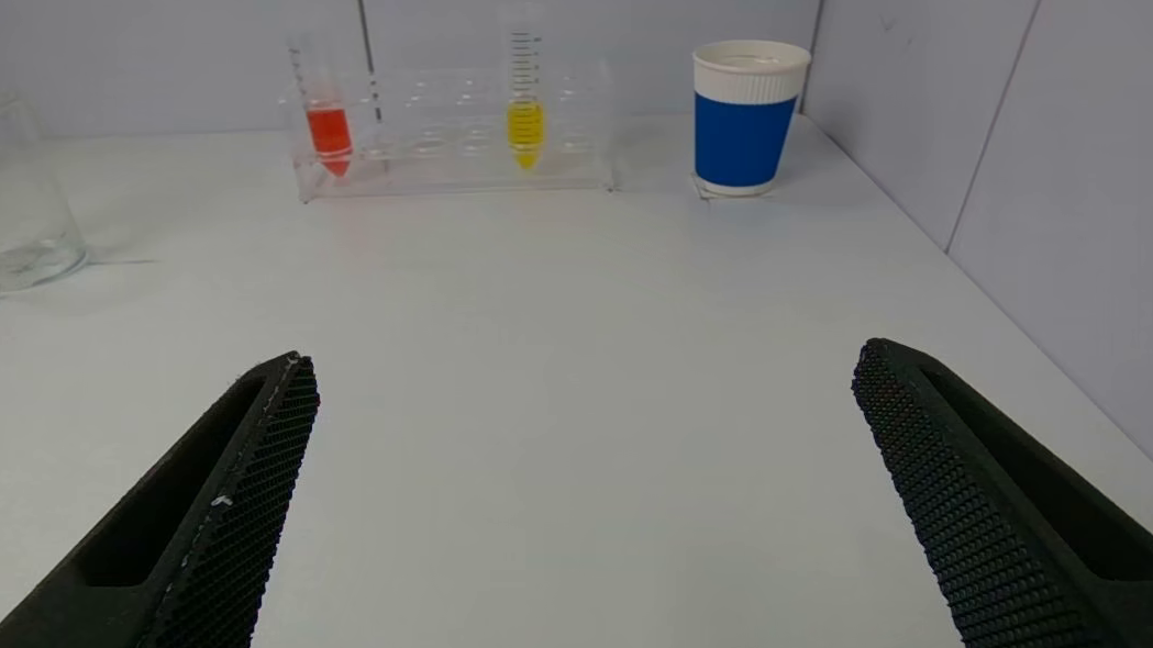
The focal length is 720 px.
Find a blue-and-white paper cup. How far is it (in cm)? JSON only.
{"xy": [752, 71], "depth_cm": 45.3}
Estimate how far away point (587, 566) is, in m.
0.264
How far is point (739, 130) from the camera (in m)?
0.480
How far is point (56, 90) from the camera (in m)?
0.658
